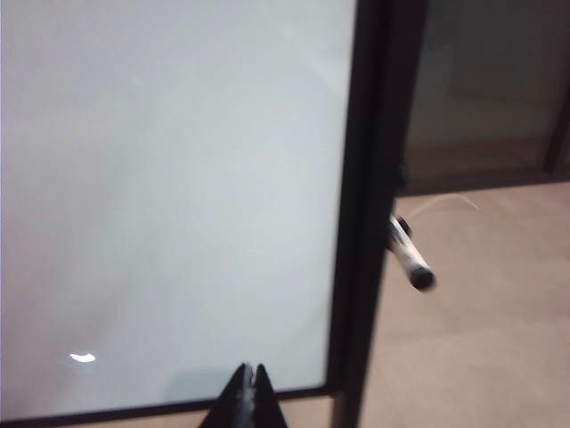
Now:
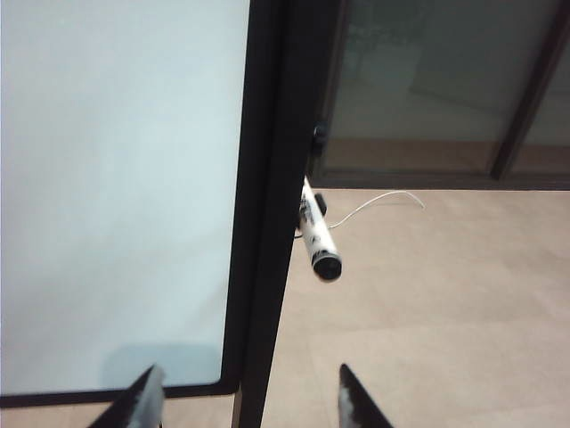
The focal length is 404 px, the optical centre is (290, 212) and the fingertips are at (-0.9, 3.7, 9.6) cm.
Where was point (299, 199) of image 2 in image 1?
[385, 223]
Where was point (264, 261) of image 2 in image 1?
[361, 280]
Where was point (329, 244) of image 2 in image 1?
[422, 260]
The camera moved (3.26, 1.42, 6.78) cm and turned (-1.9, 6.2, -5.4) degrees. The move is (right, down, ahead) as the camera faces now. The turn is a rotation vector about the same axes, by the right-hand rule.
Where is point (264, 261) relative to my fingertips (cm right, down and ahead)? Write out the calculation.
Same point in image 1: (361, 280)
Lens distortion: small
Corrected for the turn = (361, 280) rotated by (1.9, -6.2, 5.4) degrees = (310, 270)
Shift in x = 310 - 264 = 46 px
Pixels from centre = 310 - 290 = 20 px
Depth = (focal length * move right - pixels from centre * move ahead) / shift = (404 * 3.26 - 20 * 6.78) / 46 = (1317.04 - 135.6) / 46 = 1181.44 / 46 = 25.7 cm
Right of the camera = (x - centre x) * depth / focal length = (264 - 290) * 25.7 / 404 = -1.7 cm
Down from the camera = (y - centre y) * depth / focal length = (261 - 212) * 25.7 / 404 = 3.1 cm
From the fingertips = (right, down, depth) - fingertips = (-1.7, 3.1, 25.7) - (-0.9, 3.7, 9.6) = (-0.8, -0.6, 16.1) cm
Between the fingers? no
